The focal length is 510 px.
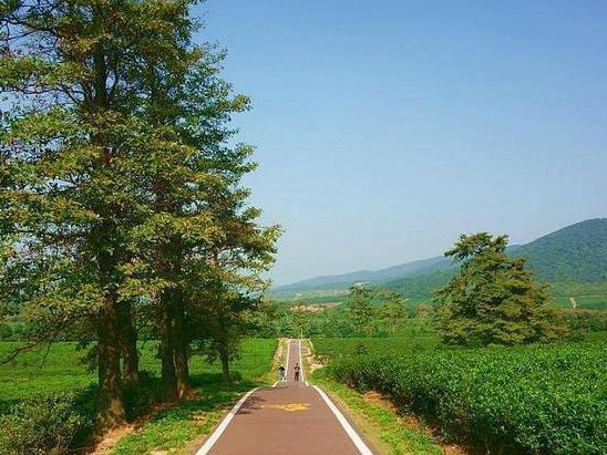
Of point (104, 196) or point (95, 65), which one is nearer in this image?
point (104, 196)

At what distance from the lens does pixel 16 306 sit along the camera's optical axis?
10666 millimetres

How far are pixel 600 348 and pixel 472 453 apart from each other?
15665mm

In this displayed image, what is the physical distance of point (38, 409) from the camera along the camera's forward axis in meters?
10.3

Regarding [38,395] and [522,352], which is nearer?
[38,395]

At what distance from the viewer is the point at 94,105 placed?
12901 mm

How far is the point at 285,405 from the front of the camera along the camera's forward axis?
1499 centimetres

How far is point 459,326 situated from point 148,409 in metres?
35.8

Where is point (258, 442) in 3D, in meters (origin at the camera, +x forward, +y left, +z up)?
(9.81, 0.87, -4.14)

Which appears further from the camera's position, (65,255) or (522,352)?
(522,352)

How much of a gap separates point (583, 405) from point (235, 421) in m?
8.35

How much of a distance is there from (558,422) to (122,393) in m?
11.2

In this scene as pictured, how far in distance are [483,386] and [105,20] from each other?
11.6 m

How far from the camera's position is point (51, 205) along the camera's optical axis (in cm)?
1036

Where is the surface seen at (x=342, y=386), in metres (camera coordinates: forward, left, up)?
(22.22, -1.71, -6.95)

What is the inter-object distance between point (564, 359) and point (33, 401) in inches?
586

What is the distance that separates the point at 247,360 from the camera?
72547 mm

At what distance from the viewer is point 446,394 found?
394 inches

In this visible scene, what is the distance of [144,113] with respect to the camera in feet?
49.3

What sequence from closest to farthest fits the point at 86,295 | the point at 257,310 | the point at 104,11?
the point at 86,295 < the point at 104,11 < the point at 257,310

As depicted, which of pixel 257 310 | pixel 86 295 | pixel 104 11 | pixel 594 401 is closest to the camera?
pixel 594 401

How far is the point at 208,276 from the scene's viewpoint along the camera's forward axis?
1411 centimetres

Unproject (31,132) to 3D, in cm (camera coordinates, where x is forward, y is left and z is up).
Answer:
(1053, 565, 198)
